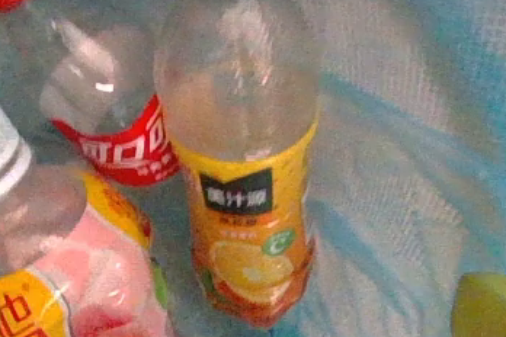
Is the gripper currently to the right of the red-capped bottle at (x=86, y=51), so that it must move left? Yes
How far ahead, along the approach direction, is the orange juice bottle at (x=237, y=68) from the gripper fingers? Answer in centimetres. 11.3
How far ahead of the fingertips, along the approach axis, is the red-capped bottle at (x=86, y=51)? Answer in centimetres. 14.4
